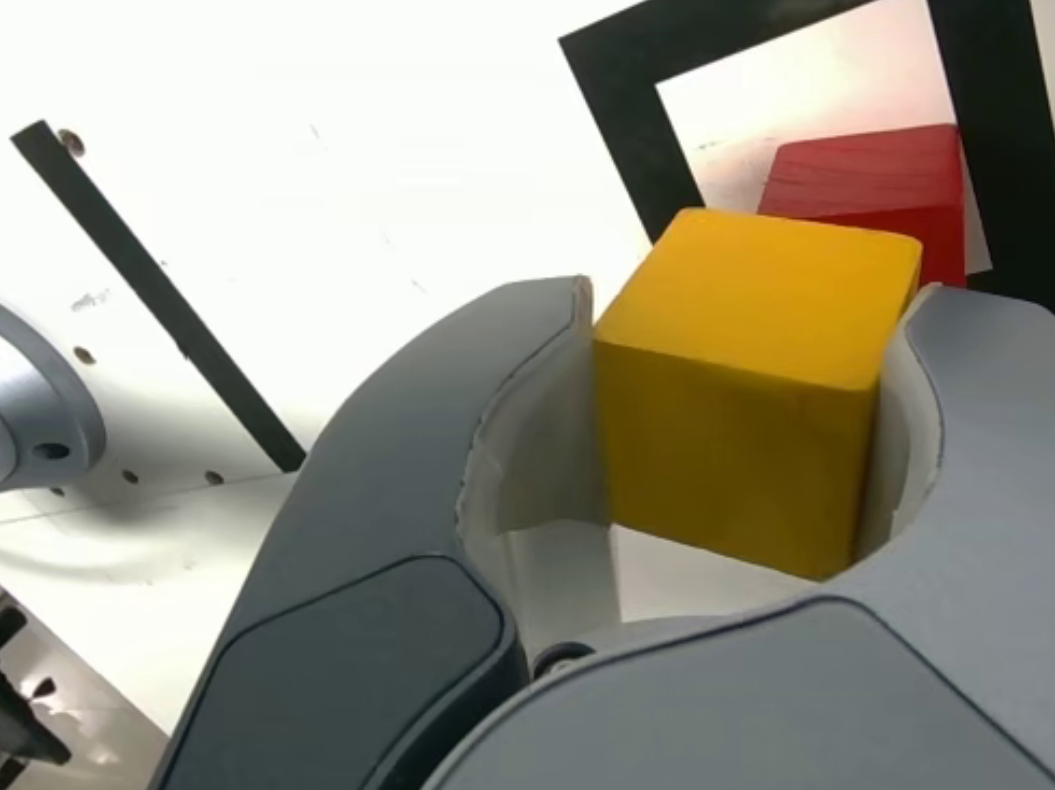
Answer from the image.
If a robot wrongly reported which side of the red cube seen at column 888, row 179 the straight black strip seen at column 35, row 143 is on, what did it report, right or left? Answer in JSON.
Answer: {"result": "right"}
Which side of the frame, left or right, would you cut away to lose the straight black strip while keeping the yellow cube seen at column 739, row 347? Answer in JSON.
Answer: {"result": "left"}
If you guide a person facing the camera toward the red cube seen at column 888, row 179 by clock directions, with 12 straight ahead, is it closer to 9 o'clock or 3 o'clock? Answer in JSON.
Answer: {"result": "9 o'clock"}
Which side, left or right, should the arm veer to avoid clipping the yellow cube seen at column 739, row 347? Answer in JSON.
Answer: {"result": "left"}
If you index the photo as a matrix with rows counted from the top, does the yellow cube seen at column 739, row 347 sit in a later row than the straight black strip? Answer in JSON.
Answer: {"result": "yes"}
